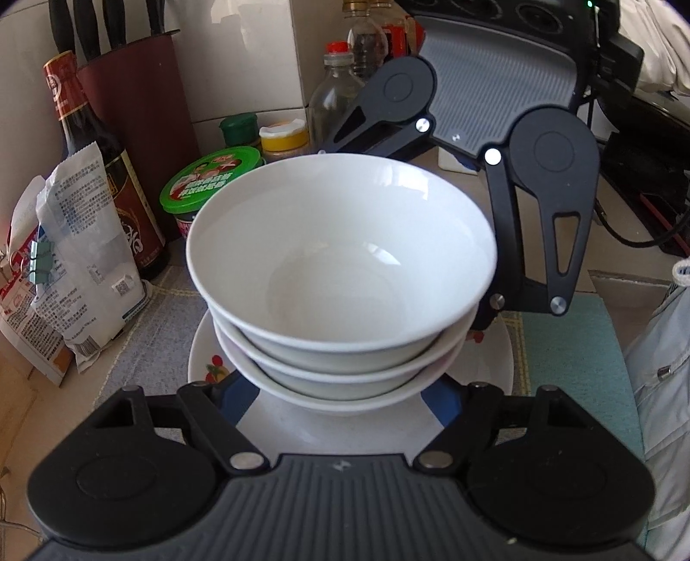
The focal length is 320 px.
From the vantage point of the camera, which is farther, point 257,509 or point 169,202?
point 169,202

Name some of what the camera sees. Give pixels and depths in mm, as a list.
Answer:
- bowls (341, 259): 151 mm
- plate (345, 427): 173 mm

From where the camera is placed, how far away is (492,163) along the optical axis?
116mm

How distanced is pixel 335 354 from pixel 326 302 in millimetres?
61

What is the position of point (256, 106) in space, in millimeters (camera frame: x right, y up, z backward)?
(-96, 206, -309)

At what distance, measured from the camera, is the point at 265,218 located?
138 millimetres

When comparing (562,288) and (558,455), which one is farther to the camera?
(562,288)

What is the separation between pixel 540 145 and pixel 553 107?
0.76 inches

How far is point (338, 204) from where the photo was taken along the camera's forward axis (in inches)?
5.88

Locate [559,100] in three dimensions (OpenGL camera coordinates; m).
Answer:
(0.088, 0.076, -0.090)

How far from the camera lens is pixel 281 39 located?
246 millimetres

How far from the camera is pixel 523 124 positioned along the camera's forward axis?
0.342ft

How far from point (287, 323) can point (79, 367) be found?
0.240 meters

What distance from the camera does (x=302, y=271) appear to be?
14.6cm

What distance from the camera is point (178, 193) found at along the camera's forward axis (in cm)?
24.8

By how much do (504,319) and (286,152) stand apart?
0.785ft

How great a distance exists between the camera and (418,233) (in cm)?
13.8
